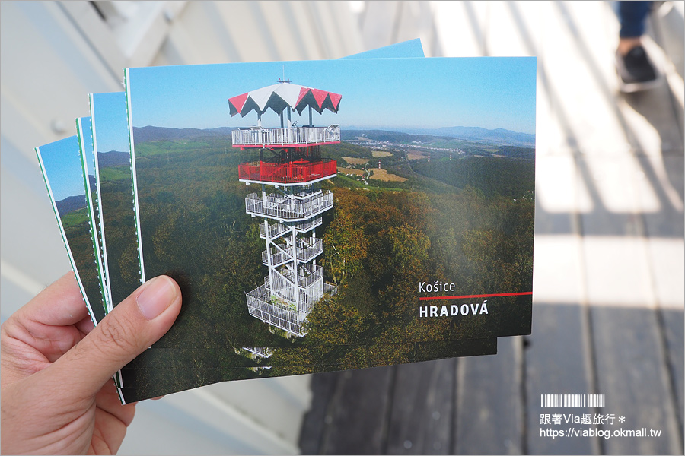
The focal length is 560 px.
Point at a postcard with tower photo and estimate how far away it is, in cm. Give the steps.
Position in the image: (339, 197)
Endpoints: (135, 188), (530, 204)
Size in the image = √((530 − 135)² + (204 − 188)²) = 395 px
True size ≈ 14.5 cm
Distance from the camera = focal length × true size ÷ size in the image = 560 × 14.5 ÷ 395 = 20.6 cm
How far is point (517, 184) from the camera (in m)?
0.206
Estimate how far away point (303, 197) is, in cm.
20.2
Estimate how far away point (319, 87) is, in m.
0.195
